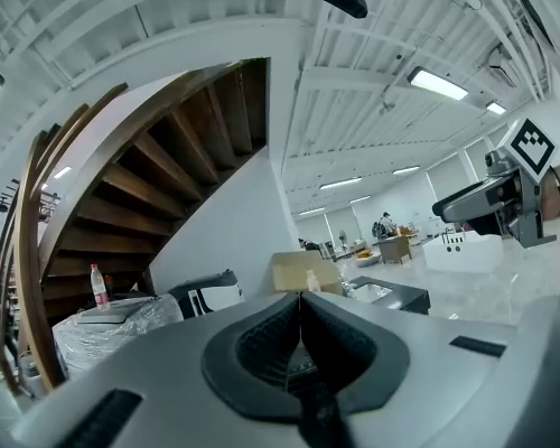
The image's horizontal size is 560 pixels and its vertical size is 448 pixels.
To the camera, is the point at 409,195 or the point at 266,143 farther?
the point at 409,195

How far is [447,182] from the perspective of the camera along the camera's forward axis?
396.1 cm

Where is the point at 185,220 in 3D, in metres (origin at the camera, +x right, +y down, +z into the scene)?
(-1.073, -0.035, 1.804)

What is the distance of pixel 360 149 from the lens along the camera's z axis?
2.837 m

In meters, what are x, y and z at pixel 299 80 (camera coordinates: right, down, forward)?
(0.130, -1.096, 1.028)

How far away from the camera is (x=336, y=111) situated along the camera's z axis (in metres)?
1.793

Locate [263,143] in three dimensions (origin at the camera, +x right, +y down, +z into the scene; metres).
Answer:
(-0.218, -1.017, 2.014)

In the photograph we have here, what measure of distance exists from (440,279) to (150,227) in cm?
430.6

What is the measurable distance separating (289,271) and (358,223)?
5083 mm

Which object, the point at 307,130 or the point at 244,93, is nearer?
the point at 244,93

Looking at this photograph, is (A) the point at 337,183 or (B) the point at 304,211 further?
(B) the point at 304,211

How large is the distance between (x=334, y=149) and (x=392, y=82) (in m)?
1.625

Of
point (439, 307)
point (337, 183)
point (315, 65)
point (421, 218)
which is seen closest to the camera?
point (315, 65)

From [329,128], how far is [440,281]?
127.54 inches

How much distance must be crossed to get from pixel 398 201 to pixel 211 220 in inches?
245.76

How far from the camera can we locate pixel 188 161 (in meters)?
1.307

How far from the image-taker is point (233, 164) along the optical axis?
183.8cm

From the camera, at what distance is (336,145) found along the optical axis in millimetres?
2614

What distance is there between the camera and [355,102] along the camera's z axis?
65.26 inches

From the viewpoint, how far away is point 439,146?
10.388 feet

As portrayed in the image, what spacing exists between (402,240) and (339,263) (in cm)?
210.5

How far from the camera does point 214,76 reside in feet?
2.532

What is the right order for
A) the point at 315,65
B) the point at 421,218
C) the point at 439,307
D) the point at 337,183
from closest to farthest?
the point at 315,65, the point at 439,307, the point at 337,183, the point at 421,218
